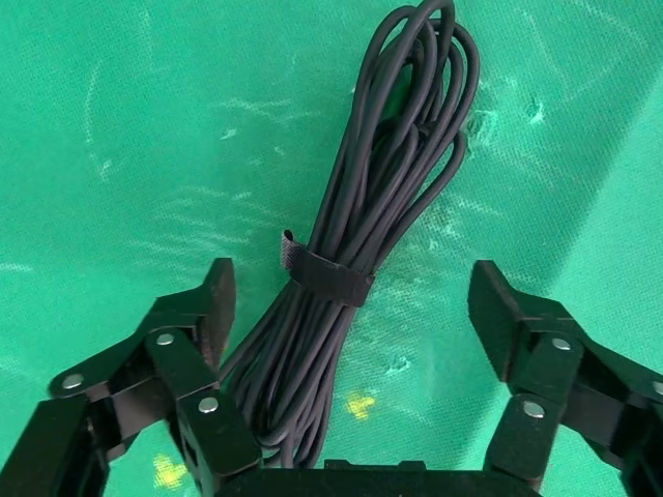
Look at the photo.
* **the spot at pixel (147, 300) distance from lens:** 17.3 cm
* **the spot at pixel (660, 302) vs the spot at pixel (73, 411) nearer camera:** The spot at pixel (73, 411)
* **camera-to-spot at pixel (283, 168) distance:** 16.4 cm
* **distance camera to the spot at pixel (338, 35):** 15.5 cm
